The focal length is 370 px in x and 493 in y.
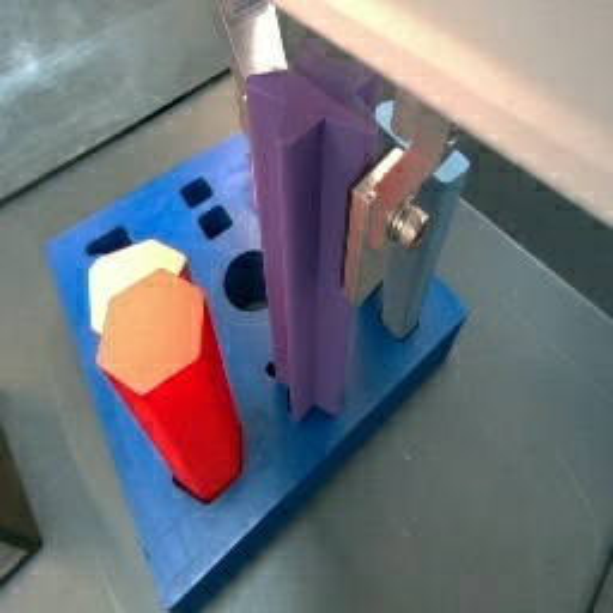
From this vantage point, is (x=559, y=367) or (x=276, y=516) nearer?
(x=276, y=516)

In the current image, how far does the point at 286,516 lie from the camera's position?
0.772ft

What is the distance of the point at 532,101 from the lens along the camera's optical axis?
6.2cm

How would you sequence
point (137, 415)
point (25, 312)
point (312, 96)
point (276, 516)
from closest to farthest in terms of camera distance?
point (312, 96) → point (137, 415) → point (276, 516) → point (25, 312)

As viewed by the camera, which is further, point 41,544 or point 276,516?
point 41,544

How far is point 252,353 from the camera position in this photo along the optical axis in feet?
0.807

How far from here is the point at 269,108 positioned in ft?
0.400

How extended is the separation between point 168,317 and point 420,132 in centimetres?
9.6

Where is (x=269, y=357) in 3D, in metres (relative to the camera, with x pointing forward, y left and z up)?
(0.244, 0.020, -0.025)

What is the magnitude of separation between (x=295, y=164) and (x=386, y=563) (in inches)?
8.08

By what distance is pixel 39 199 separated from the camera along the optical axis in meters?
0.384

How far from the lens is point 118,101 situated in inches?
16.71

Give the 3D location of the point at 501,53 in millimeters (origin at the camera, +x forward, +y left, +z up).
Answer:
(62, -34, 32)

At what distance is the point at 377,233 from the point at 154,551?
17.1 centimetres

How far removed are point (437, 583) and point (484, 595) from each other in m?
0.029

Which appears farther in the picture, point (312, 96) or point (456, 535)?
point (456, 535)

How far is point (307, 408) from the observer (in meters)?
0.222

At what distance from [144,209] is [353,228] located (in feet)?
0.768

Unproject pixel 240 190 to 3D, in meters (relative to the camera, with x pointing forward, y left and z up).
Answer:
(0.315, 0.050, 0.073)

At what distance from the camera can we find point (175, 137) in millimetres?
425

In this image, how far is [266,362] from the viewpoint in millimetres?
243

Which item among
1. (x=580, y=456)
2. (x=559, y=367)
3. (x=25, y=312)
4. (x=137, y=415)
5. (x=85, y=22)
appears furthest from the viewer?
(x=85, y=22)

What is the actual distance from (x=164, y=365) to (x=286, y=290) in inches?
2.04
